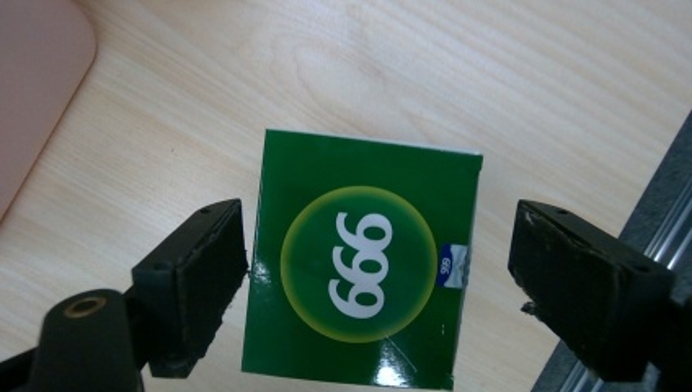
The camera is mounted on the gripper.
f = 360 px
I want to know how far the spot at pixel (178, 275) is from the camera. I need it in centimeters.
The camera is 6.5 centimeters from the spot at pixel (178, 275).
What's nearer the camera in this picture, the table at (490, 74) or the green box at (359, 265)?
the green box
From where this photo was taken, how far away is the spot at pixel (253, 343)? I need it in centimeters.
Looks like 11.9 centimeters.
quick q: the spot at pixel (237, 102) farther from cam than the spot at pixel (275, 221)?
Yes
What's the distance to the spot at pixel (301, 85) from the camera position? I need it in centimeters.
19.2 centimeters or so.
